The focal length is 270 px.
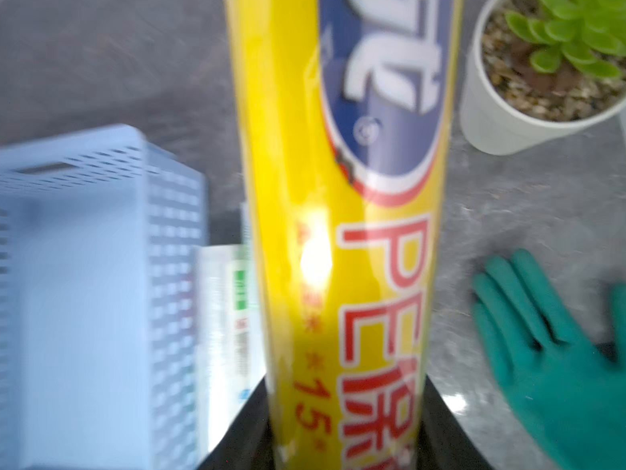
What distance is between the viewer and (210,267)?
224 mm

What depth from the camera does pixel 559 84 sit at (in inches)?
5.30

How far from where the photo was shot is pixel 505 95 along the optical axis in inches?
5.86

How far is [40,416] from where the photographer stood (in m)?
0.324

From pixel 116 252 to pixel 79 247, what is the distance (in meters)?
0.047

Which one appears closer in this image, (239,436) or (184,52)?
(239,436)

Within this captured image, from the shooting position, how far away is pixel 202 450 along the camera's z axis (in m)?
0.236

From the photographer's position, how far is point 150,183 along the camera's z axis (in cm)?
22.4

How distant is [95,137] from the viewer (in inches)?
8.83

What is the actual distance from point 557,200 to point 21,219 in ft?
1.800

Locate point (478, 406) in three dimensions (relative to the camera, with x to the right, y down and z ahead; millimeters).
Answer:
(139, 134, 214)

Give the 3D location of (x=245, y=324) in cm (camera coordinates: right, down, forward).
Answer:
(-5.2, 6.6, 22.2)

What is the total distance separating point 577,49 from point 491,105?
4.3 centimetres

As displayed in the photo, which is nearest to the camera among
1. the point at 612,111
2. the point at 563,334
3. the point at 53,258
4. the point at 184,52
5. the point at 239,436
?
the point at 239,436

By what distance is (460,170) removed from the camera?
22.4cm

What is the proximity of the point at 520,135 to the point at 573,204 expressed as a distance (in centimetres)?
10.0

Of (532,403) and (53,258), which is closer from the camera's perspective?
(532,403)

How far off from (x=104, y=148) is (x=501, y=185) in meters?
0.326

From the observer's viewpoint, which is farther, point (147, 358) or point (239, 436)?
point (147, 358)

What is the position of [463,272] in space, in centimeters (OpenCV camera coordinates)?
(13.1, 3.0, 22.2)

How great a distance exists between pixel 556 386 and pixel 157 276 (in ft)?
1.043

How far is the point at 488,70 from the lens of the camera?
0.153 m

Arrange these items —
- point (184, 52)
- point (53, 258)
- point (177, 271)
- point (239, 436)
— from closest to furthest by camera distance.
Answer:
1. point (239, 436)
2. point (177, 271)
3. point (184, 52)
4. point (53, 258)
